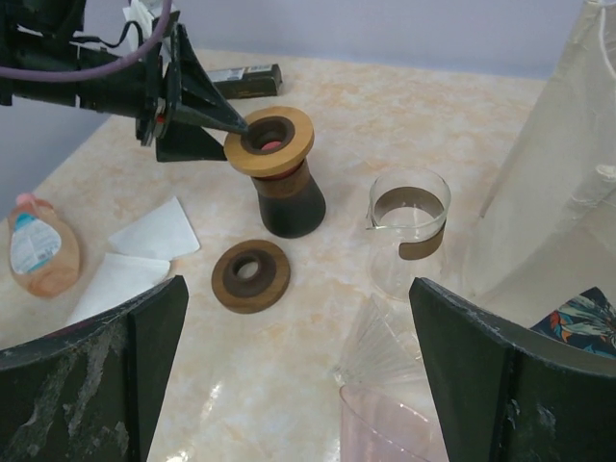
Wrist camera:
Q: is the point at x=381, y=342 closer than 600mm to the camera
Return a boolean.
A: True
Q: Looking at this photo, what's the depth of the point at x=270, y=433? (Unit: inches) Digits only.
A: 14.6
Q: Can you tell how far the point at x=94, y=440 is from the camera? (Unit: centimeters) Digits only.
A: 8.3
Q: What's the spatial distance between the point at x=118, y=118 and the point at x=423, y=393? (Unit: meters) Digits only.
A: 0.740
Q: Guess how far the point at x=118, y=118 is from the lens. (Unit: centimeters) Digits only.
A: 75.6
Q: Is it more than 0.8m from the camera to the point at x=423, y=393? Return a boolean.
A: False
